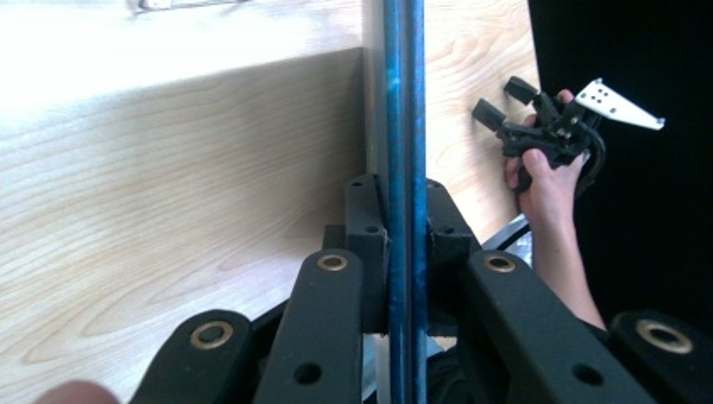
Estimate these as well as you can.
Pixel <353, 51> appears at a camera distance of 346 millimeters.
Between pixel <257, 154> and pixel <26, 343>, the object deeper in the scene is pixel <257, 154>.
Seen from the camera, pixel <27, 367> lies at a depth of 211 millimeters.
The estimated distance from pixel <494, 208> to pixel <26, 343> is 484 millimeters.
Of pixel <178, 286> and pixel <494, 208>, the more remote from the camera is pixel <494, 208>.
